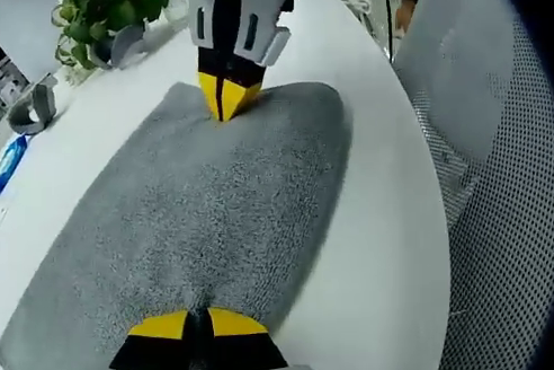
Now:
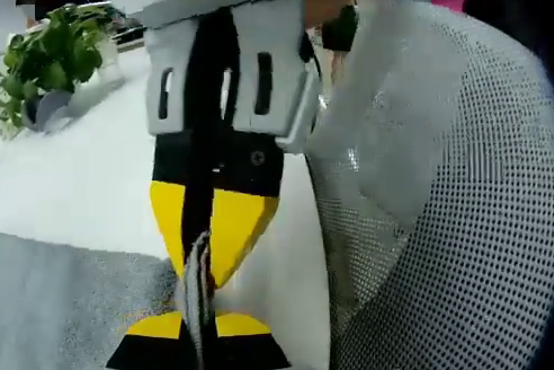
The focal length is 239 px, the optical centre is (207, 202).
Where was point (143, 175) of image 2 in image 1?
hidden
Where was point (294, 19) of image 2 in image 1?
moved
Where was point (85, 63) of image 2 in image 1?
[152, 2]
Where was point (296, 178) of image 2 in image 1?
[394, 88]
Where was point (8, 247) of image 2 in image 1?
[103, 161]
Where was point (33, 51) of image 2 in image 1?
out of view
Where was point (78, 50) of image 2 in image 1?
out of view
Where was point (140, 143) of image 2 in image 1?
hidden
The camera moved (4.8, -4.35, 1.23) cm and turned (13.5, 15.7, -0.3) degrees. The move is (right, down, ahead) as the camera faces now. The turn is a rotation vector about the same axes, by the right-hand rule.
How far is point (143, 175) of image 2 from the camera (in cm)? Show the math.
Match in image 1: hidden, so can't triangulate
Depth ≈ 25.2 cm
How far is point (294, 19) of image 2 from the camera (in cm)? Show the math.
Match in image 1: it moved, so can't triangulate
Depth ≈ 6.7 cm
